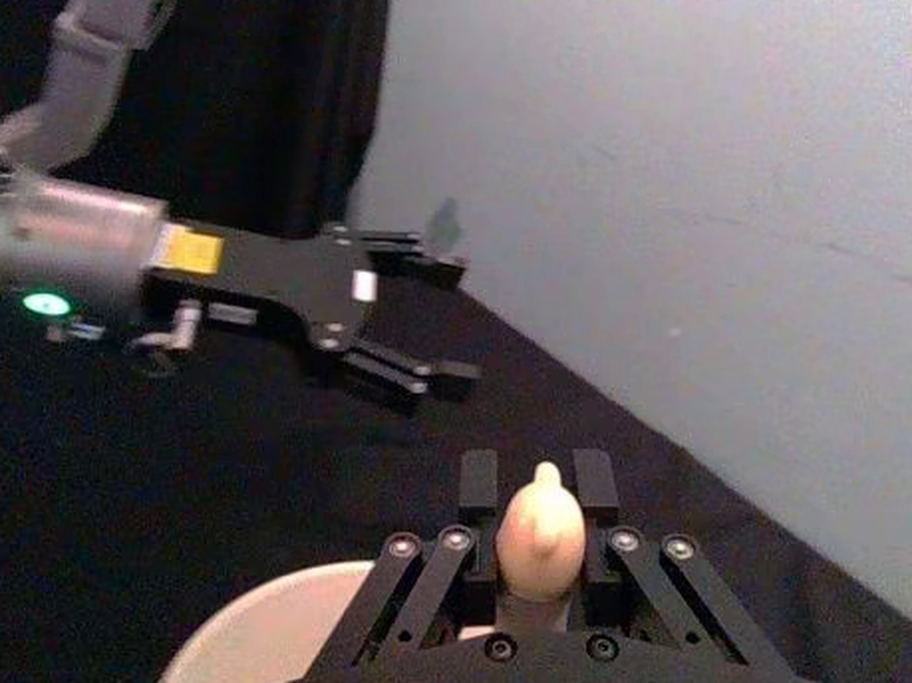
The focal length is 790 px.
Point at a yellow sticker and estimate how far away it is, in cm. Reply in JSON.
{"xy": [191, 251], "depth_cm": 34.4}
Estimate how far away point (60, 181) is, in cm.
32.8
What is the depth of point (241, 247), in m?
0.36
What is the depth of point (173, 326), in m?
0.33
